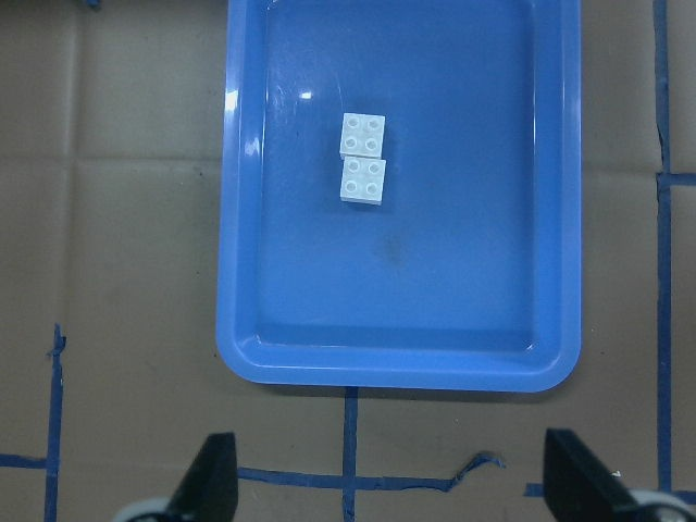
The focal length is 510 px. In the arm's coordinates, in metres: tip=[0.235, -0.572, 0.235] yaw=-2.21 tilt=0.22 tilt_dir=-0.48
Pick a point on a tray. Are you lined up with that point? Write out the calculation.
Tray: at (443, 287)
Going straight down, the gripper lands at: (379, 370)
Error right in the image: about 0.052 m
Error up in the image: about 0.060 m
Image right, in the arm's axes = (cos(yaw), sin(yaw)) = (cos(-2.21), sin(-2.21)) = (-0.597, -0.803)
Image up, in the arm's axes = (-sin(yaw), cos(yaw)) = (0.803, -0.597)
Move = error right * image right + error up * image up = 0.052 * (-0.597, -0.803) + 0.060 * (0.803, -0.597) = (0.017, -0.078) m
New position = tip + move = (0.235, -0.572) + (0.017, -0.078) = (0.252, -0.650) m
Length of the move = sqrt(0.017^2 + (-0.078)^2) = 0.080 m
Lined up (within 0.02 m)? 0.080 >= 0.02, so no
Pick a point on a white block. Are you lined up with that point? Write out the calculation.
White block: at (363, 173)
Going straight down, the gripper lands at: (379, 370)
Error right in the image: about -0.007 m
Error up in the image: about 0.147 m
Image right, in the arm's axes = (cos(yaw), sin(yaw)) = (cos(-2.21), sin(-2.21)) = (-0.597, -0.803)
Image up, in the arm's axes = (-sin(yaw), cos(yaw)) = (0.803, -0.597)
Move = error right * image right + error up * image up = -0.007 * (-0.597, -0.803) + 0.147 * (0.803, -0.597) = (0.122, -0.082) m
New position = tip + move = (0.235, -0.572) + (0.122, -0.082) = (0.357, -0.654) m
Length of the move = sqrt(0.122^2 + (-0.082)^2) = 0.147 m
Lined up (within 0.02 m)? 0.147 >= 0.02, so no
